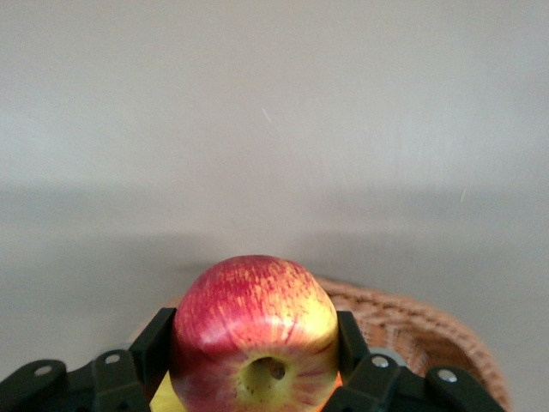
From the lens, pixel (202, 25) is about 0.286 m away.
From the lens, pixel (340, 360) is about 0.136 m away.
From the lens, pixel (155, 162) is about 0.296 m away.
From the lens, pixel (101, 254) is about 0.301 m away.
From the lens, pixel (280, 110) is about 0.301 m away.
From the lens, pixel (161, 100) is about 0.291 m away.
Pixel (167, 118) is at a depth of 0.293 m.
